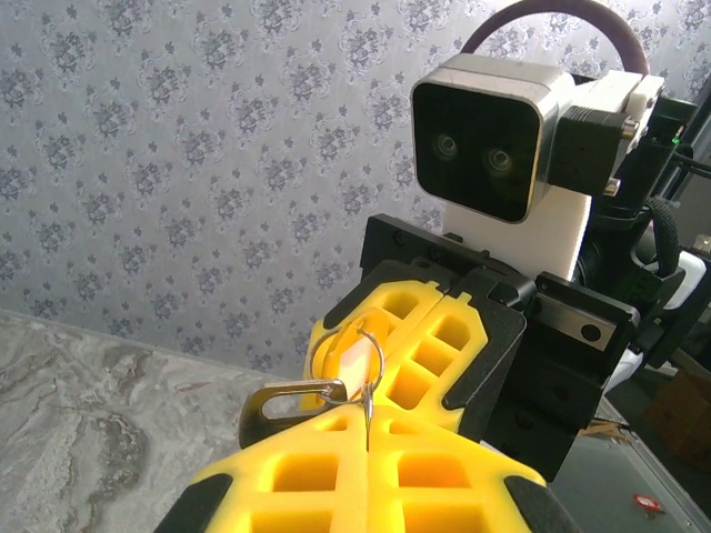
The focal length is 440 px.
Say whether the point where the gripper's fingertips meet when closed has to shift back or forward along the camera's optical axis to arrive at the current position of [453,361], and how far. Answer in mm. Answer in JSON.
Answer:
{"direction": "forward", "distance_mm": 28}

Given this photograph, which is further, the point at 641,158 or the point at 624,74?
the point at 641,158

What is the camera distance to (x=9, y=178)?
596 mm

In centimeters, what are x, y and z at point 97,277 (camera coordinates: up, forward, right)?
(-1.5, 66.3, -40.5)

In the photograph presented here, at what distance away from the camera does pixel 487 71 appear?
12.4 centimetres

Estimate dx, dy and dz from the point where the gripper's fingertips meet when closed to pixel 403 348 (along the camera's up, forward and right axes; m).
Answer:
(0.012, 0.031, 0.011)

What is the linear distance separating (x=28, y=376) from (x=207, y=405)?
8.32 inches

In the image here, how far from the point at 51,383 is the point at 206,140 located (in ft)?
1.189

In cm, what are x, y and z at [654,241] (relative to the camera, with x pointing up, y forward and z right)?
(1.4, 24.1, 16.4)

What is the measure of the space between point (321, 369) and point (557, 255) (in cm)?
9.1

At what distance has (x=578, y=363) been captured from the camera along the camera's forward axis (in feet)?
0.493

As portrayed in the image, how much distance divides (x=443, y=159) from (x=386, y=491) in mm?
107

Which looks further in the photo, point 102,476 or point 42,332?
point 42,332

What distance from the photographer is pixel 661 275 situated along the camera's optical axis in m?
0.235

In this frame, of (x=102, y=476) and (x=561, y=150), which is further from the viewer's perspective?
(x=102, y=476)

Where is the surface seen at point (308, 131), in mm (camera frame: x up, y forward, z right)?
(187, 602, -73)

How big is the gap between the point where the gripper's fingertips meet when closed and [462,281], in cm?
6.7

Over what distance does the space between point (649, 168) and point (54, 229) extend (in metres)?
0.723

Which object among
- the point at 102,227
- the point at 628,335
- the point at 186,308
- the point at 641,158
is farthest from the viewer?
the point at 186,308

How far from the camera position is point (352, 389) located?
115 mm

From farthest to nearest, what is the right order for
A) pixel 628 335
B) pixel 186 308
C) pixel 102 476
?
pixel 186 308
pixel 102 476
pixel 628 335

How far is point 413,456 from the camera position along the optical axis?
0.234 ft

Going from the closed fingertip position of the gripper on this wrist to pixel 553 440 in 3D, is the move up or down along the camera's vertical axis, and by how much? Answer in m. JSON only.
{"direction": "down", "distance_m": 0.026}

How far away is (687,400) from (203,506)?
10.090 feet

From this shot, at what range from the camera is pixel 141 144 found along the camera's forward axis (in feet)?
1.944

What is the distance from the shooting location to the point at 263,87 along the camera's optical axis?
57.5cm

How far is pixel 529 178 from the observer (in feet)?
0.413
